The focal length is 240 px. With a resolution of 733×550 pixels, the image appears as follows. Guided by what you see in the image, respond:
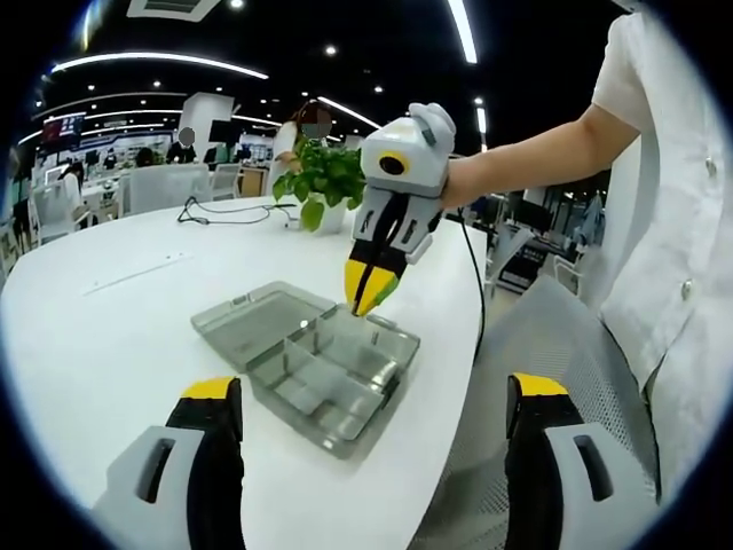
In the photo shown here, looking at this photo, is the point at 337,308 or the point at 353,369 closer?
the point at 353,369

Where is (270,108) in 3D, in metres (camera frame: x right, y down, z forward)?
(-2.441, -3.978, 4.453)

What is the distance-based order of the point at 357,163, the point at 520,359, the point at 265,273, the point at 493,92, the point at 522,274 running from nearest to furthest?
the point at 520,359 → the point at 265,273 → the point at 357,163 → the point at 522,274 → the point at 493,92

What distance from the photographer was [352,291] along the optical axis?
21.6cm

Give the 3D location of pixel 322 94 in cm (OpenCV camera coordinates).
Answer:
(-106.9, -384.6, 408.3)

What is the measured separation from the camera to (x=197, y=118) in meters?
3.328

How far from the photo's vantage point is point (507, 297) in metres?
2.490

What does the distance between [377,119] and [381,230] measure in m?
5.792

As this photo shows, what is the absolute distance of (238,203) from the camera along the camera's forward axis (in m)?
0.966

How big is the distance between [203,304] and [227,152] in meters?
3.864

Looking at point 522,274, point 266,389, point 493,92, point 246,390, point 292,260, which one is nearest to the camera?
point 266,389

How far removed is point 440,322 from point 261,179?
490.1 centimetres

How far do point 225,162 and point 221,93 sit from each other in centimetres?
264.1

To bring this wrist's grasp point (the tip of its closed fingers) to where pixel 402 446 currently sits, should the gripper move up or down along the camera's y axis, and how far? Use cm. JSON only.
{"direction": "down", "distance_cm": 10.4}

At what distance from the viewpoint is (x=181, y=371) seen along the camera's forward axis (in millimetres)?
187

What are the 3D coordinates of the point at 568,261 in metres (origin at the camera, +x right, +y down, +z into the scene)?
(2.291, -0.132, 2.126)

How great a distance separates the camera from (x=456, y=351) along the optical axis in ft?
1.100

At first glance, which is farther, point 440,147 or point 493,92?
point 493,92

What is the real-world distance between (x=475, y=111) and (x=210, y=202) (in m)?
4.849

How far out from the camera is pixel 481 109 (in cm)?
348.9

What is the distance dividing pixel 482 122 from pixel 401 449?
548.7 cm

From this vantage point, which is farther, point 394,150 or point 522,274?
point 522,274

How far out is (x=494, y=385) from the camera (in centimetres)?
25.7

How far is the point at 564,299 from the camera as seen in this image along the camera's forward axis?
24.4 centimetres

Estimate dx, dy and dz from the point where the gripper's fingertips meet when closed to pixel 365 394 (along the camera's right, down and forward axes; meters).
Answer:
(-0.010, 0.072, 0.121)

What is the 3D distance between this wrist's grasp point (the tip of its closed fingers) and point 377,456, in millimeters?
117

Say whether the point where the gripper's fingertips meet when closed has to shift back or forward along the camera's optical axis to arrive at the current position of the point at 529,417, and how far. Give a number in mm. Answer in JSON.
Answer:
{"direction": "back", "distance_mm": 54}
